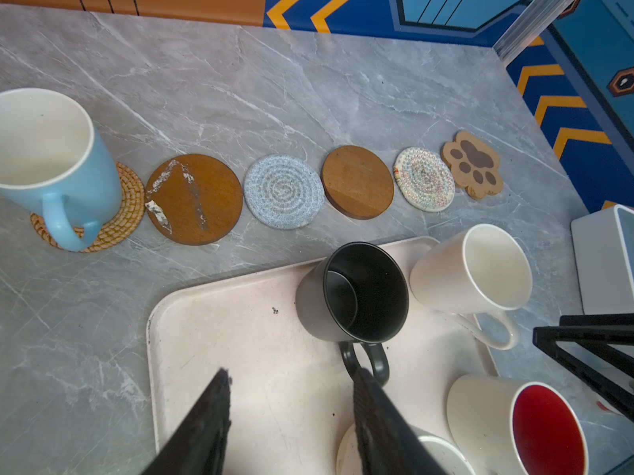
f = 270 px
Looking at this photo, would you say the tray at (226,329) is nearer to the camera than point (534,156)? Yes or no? Yes.
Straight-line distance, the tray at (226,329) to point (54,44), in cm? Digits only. 41
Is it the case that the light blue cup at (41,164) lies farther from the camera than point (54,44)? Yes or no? No.
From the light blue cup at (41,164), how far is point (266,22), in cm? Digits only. 42
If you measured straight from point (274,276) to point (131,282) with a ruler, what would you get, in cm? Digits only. 15
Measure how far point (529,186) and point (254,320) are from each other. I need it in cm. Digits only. 53
